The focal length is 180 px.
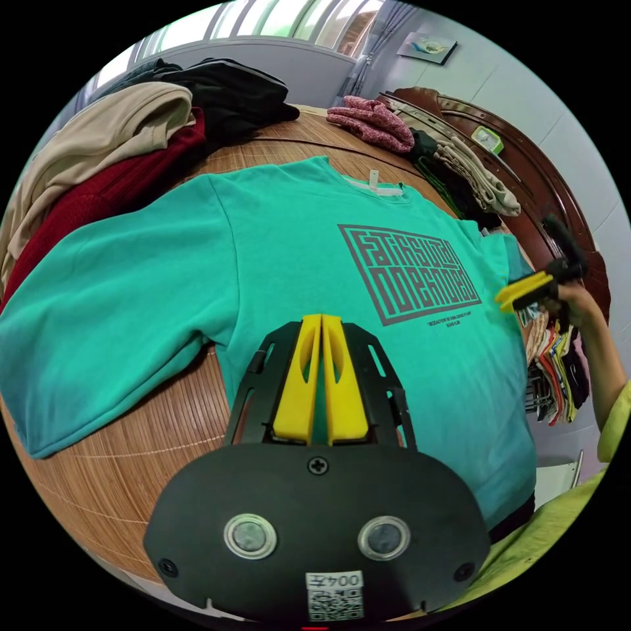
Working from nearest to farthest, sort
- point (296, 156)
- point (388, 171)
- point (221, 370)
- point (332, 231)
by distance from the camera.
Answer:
1. point (221, 370)
2. point (332, 231)
3. point (296, 156)
4. point (388, 171)

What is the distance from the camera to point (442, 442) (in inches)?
5.97

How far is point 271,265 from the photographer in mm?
176

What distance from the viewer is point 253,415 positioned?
0.064m

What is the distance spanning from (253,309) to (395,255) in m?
0.207

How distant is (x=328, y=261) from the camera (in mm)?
201

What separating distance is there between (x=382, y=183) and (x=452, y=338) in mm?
383

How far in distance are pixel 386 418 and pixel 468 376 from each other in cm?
22.8

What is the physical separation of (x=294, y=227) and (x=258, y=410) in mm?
204

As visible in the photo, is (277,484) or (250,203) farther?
(250,203)

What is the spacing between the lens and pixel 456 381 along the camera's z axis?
189 mm

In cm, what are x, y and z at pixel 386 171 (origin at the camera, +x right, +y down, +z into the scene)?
(19.3, -42.0, 39.9)

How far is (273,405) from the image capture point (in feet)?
0.225

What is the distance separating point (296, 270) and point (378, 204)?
235 mm

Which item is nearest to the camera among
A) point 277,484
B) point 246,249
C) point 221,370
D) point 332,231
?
point 277,484

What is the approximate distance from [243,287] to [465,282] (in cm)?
38.0

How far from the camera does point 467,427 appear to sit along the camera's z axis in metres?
0.167

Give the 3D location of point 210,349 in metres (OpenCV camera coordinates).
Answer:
(-0.090, 0.024, 0.139)

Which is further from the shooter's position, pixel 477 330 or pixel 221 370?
pixel 477 330

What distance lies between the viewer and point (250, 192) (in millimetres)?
205

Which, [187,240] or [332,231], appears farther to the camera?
[332,231]

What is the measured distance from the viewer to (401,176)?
433mm

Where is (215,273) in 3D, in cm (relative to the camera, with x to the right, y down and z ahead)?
(-9.7, -4.5, 15.6)
